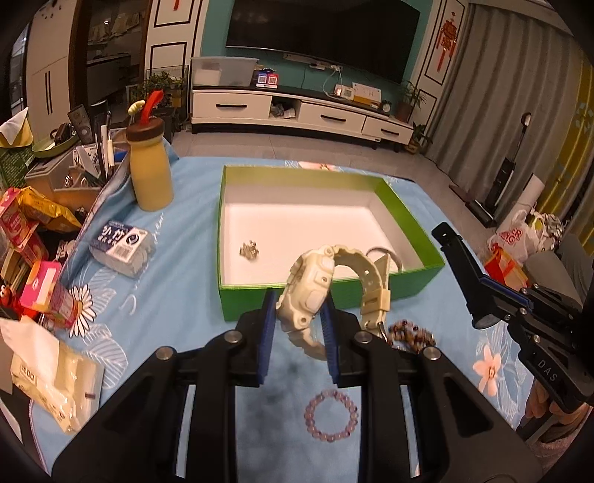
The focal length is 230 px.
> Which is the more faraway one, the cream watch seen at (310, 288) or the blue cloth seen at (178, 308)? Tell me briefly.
Probably the blue cloth.
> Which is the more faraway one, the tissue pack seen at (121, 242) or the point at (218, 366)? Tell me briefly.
Probably the tissue pack seen at (121, 242).
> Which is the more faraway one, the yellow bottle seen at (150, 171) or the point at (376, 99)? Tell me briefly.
Probably the point at (376, 99).
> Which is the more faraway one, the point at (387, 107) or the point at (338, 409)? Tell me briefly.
Probably the point at (387, 107).
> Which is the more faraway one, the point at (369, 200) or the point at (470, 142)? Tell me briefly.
Probably the point at (470, 142).
